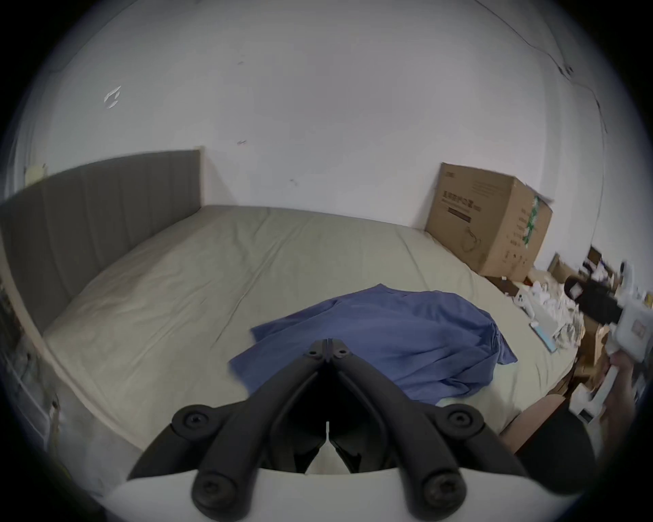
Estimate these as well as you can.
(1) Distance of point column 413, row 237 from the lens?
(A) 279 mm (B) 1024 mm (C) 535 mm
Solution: B
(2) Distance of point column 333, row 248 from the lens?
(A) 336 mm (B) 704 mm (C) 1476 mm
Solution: B
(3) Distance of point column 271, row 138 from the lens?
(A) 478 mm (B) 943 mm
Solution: B
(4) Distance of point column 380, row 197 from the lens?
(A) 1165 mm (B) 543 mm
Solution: A
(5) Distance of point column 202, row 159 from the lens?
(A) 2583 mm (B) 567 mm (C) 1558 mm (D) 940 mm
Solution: D
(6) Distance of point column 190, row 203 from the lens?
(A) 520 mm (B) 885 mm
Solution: B
